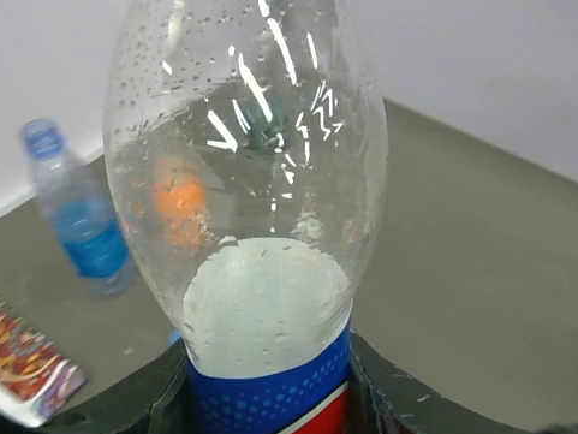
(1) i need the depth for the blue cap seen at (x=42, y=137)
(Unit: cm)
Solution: 40.5
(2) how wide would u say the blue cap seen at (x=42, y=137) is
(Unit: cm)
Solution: 2.9
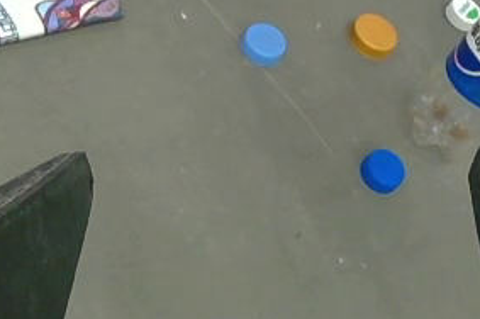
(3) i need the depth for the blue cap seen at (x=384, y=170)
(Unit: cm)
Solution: 47.0
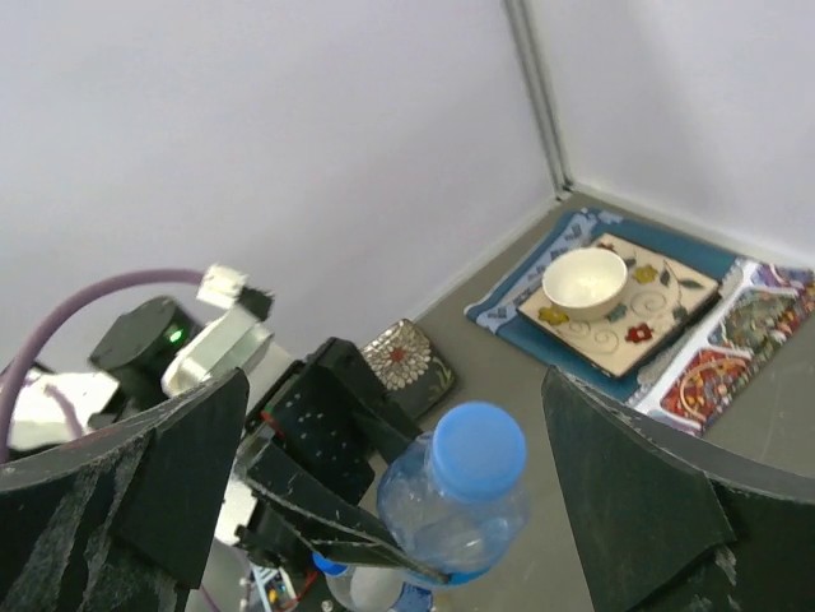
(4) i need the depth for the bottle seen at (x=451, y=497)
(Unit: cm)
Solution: 16.8
